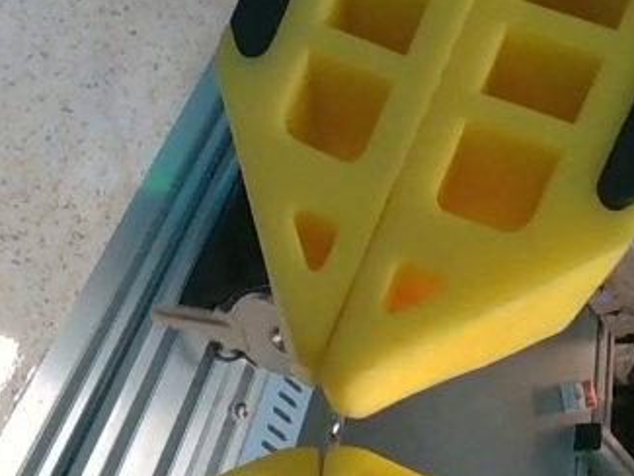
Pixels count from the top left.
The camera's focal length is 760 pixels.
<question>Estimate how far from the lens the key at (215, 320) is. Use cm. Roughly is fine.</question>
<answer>44</answer>
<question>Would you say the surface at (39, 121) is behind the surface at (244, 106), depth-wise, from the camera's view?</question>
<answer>Yes.</answer>
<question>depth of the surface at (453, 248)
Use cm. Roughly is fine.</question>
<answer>8</answer>
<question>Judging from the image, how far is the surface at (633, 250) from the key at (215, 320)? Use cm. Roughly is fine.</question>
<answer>50</answer>
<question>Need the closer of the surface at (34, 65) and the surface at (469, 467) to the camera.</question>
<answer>surface at (34, 65)</answer>
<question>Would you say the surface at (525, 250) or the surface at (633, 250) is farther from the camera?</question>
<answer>surface at (633, 250)</answer>
